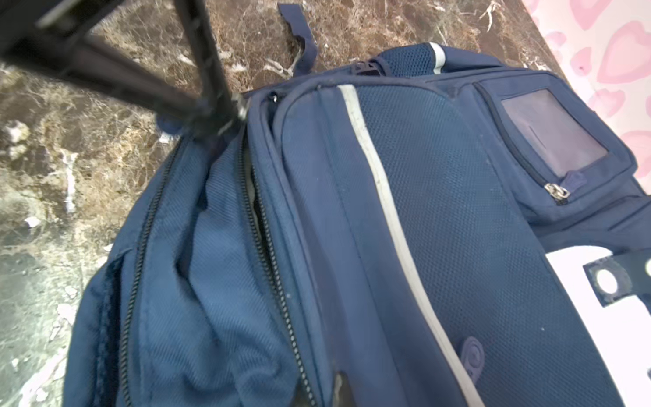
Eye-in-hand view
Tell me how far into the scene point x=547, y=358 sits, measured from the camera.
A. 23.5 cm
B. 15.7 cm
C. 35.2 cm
B.
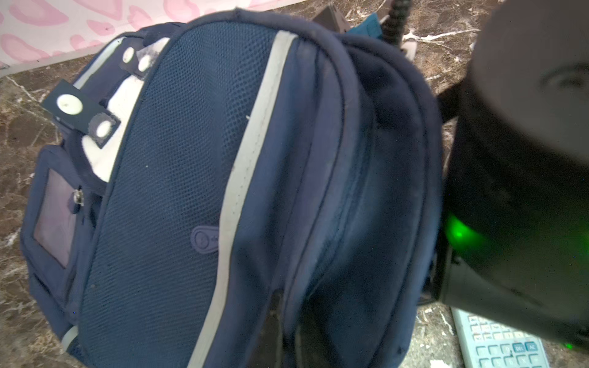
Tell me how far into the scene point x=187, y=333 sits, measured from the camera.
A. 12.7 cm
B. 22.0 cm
A.
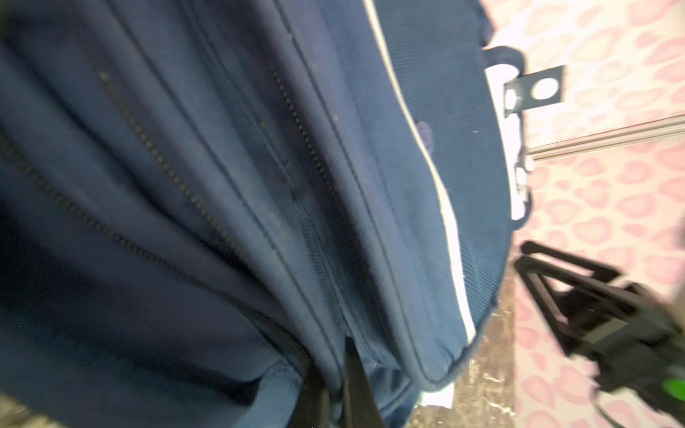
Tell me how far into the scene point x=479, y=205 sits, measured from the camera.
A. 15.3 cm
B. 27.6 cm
A.
